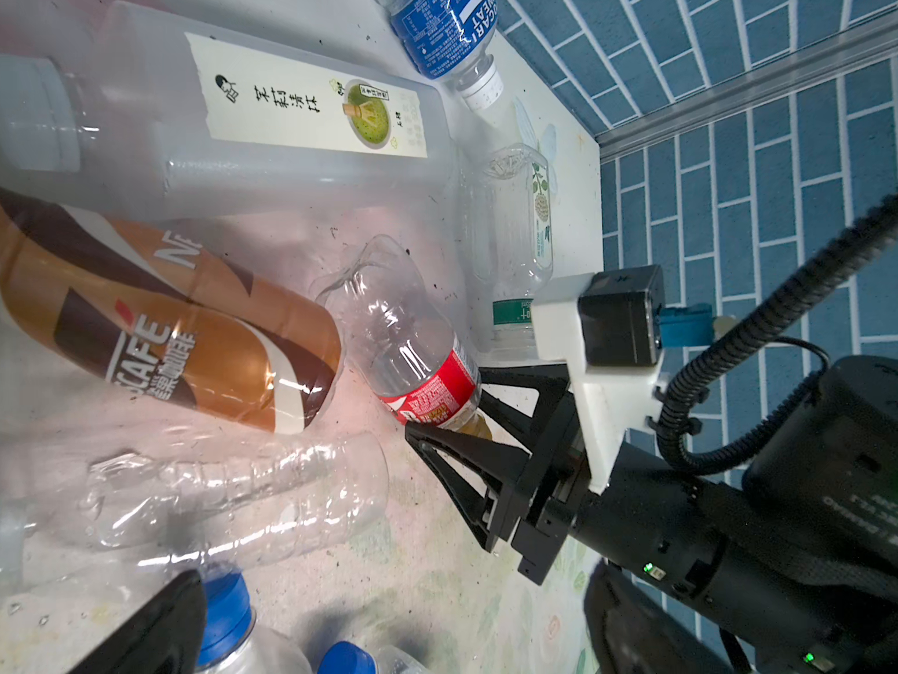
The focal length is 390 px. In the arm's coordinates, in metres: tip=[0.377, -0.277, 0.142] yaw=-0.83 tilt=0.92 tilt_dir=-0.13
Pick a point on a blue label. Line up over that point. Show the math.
Blue label: at (445, 23)
Spot straight below the gripper: (193, 491)
Error right in the image ≈ 0.132 m
Error up in the image ≈ 0.273 m
Image right, in the arm's axes = (cos(yaw), sin(yaw)) = (cos(-0.83), sin(-0.83)) = (0.675, -0.738)
Image up, in the arm's axes = (-sin(yaw), cos(yaw)) = (0.738, 0.675)
Move = error right * image right + error up * image up = 0.132 * (0.675, -0.738) + 0.273 * (0.738, 0.675) = (0.291, 0.087) m
Goal = tip + move = (0.377, -0.277) + (0.291, 0.087) = (0.668, -0.190) m
Length of the move = sqrt(0.291^2 + 0.087^2) = 0.304 m
Lined up before the move (within 0.02 m)? 0.304 >= 0.02, so no
